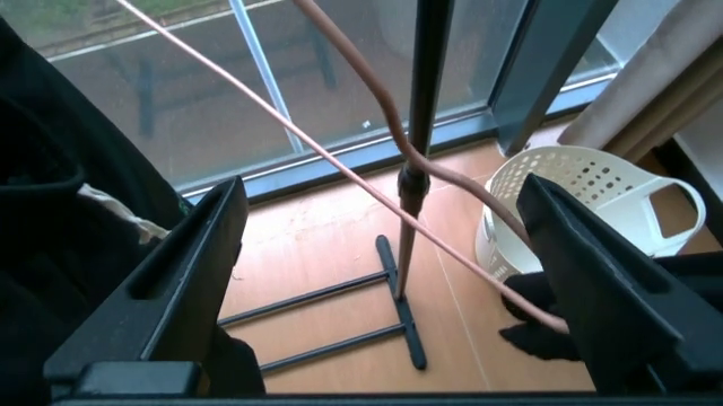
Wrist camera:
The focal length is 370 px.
What's the depth to the spot at pixel x=693, y=36 (centimeters)? Number only.
75.1

Where along the depth axis is the spot at pixel x=349, y=271, counting from the camera (centimeters)? Number only.
119.7

Checking: how far is the spot at pixel x=589, y=157 from my camera right now (centimeters)? Number only.
95.5

Calculate the distance from the spot at pixel x=516, y=76 to the spot at pixel x=425, y=58. In centimeters, please. Number only.
101.1

